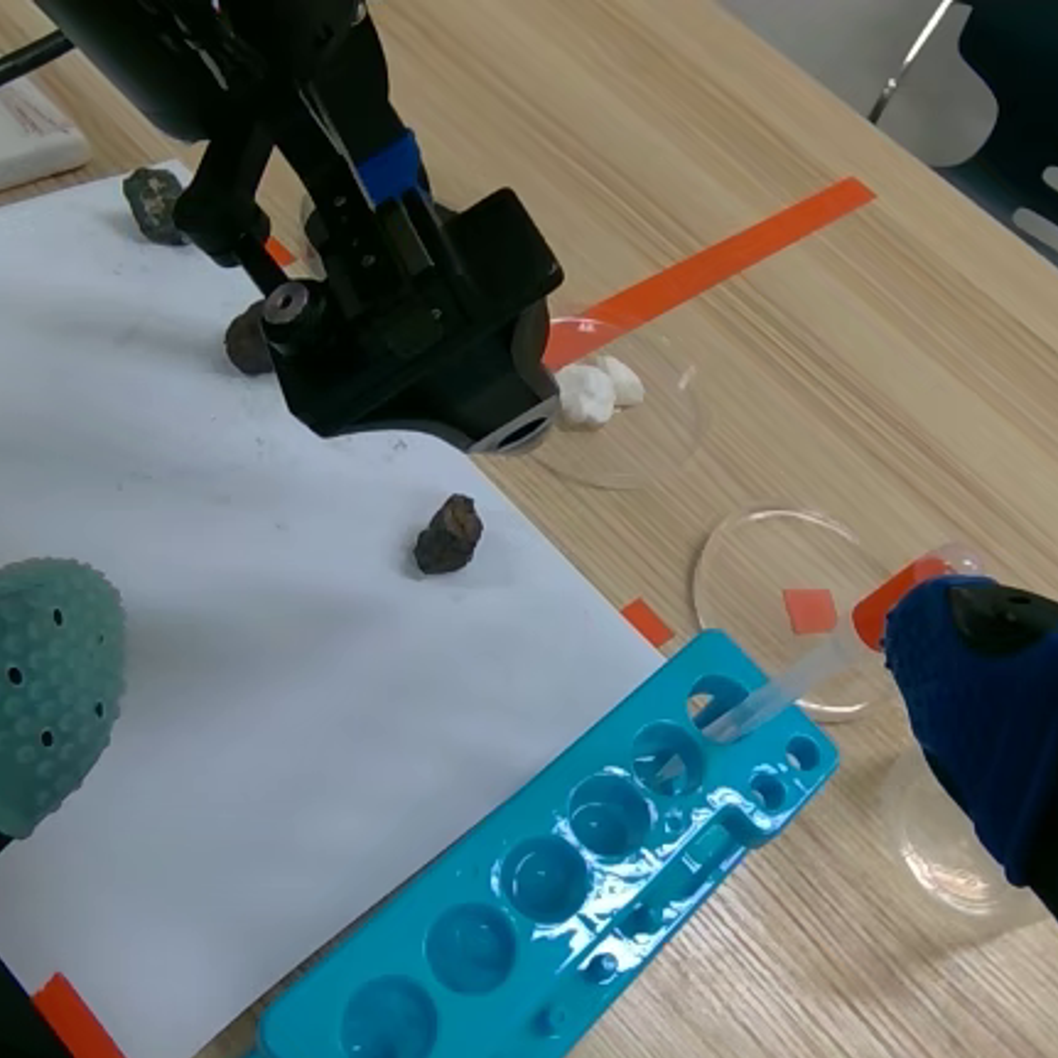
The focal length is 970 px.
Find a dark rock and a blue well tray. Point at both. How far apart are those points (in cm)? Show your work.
Dark rock: at (450, 538), depth: about 31.6 cm
Blue well tray: at (406, 1044), depth: about 19.0 cm
Offset across the image: about 10.7 cm
Depth offset = 31.6 - 19.0 = 12.6 cm
Straight-line distance = sqrt(offset across the image^2 + depth offset^2) = sqrt(10.7^2 + 12.6^2) = 16.5 cm
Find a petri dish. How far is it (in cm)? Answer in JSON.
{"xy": [646, 443], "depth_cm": 39.0}
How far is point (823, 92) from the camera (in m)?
0.591
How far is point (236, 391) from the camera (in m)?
0.344
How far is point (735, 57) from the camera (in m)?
0.582
